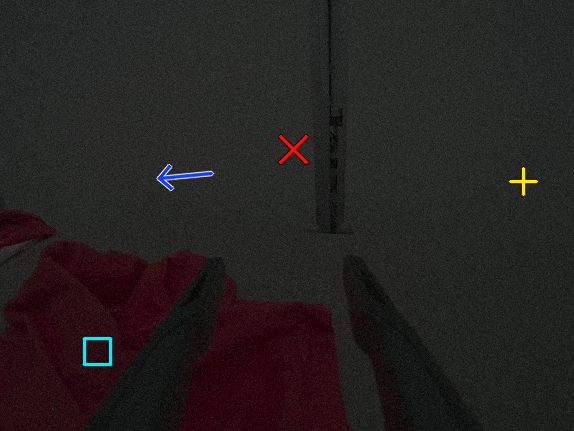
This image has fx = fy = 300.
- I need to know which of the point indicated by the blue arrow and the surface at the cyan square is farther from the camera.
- The point indicated by the blue arrow.
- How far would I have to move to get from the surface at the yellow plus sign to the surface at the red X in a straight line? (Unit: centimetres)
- 45.8 centimeters.
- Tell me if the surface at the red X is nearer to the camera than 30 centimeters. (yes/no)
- No.
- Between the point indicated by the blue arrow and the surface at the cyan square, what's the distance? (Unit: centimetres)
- 64.1 centimeters.
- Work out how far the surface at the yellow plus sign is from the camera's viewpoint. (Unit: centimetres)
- 58.4 centimeters.
